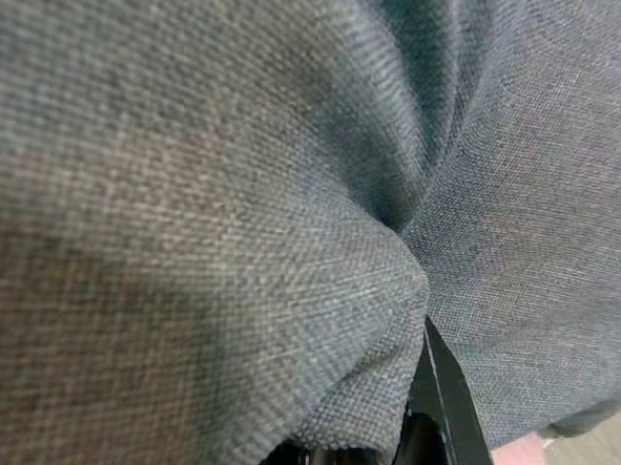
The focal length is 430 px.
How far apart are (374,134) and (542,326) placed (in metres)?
0.073

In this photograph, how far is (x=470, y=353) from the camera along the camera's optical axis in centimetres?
10.1

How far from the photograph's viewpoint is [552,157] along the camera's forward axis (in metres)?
0.087

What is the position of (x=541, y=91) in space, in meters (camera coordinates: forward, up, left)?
(0.082, 0.028, -0.045)

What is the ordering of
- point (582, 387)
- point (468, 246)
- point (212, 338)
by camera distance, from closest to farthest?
point (212, 338)
point (468, 246)
point (582, 387)

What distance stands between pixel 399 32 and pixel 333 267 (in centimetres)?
3.5

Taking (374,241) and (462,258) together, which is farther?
(462,258)

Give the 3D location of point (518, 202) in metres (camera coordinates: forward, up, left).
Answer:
(0.089, 0.006, -0.044)

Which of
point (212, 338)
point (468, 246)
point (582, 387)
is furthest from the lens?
point (582, 387)

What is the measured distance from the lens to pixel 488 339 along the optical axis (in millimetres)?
100

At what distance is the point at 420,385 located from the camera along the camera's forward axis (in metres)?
0.068

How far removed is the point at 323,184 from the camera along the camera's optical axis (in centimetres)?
6.2

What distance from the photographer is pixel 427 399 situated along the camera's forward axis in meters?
0.066

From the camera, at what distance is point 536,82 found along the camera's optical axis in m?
0.081

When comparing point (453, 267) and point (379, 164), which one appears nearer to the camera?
point (379, 164)

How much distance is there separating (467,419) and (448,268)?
0.119 feet

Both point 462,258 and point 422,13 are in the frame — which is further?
point 462,258

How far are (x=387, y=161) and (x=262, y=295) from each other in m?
0.029

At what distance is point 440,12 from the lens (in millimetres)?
60

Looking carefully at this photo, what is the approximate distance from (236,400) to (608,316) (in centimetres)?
10.4

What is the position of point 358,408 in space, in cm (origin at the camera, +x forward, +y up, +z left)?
(6.1, -2.5, -0.7)

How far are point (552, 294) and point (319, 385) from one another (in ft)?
0.236

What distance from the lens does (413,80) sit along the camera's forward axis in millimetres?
65
